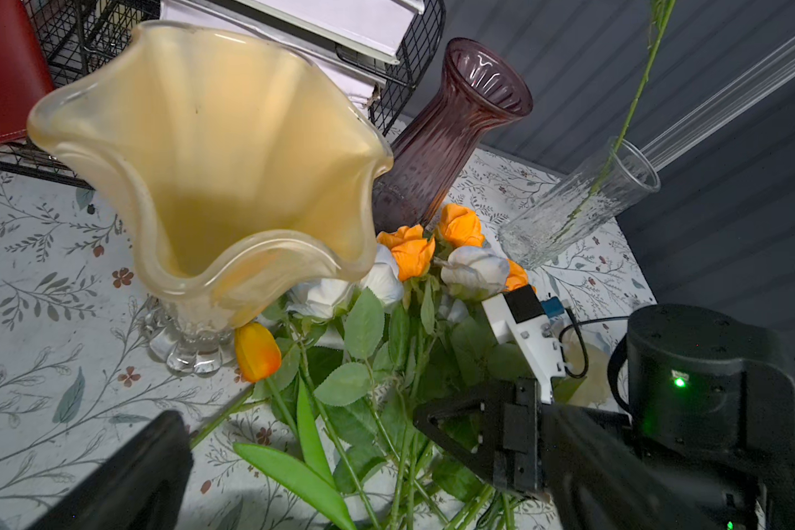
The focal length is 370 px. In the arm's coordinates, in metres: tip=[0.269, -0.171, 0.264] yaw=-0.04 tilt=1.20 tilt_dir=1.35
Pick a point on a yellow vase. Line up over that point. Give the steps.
Yellow vase: pixel (232, 157)
Spot straight below the gripper: (220, 502)
Error right in the image ≈ -0.052 m, after correcting for the viewing angle (in raw pixels, the point is right of the landing spot)
Error up in the image ≈ 0.155 m
Image right, in the arm's axes = (cos(yaw), sin(yaw)) = (cos(-0.04), sin(-0.04)) = (0.999, -0.040)
Image up, in the arm's axes = (-sin(yaw), cos(yaw)) = (0.040, 0.999)
Move = error right · image right + error up · image up = -0.052 · (0.999, -0.040) + 0.155 · (0.040, 0.999) = (-0.046, 0.157) m
New position = tip + move = (0.269, -0.171) + (-0.046, 0.157) = (0.223, -0.014) m
Length of the move = √((-0.046)² + 0.157²) = 0.164 m
Lined up before moving (within 0.02 m)? 0.164 ≥ 0.02, so no
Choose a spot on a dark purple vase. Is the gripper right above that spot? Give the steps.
Dark purple vase: pixel (480, 99)
Spot straight below the gripper: (220, 502)
Error right in the image ≈ 0.125 m
Error up in the image ≈ 0.252 m
Image right, in the arm's axes = (cos(yaw), sin(yaw)) = (cos(-0.04), sin(-0.04)) = (0.999, -0.040)
Image up, in the arm's axes = (-sin(yaw), cos(yaw)) = (0.040, 0.999)
Move = error right · image right + error up · image up = 0.125 · (0.999, -0.040) + 0.252 · (0.040, 0.999) = (0.135, 0.247) m
New position = tip + move = (0.269, -0.171) + (0.135, 0.247) = (0.404, 0.076) m
Length of the move = √(0.135² + 0.247²) = 0.281 m
Lined up (within 0.02 m)? 0.281 ≥ 0.02, so no
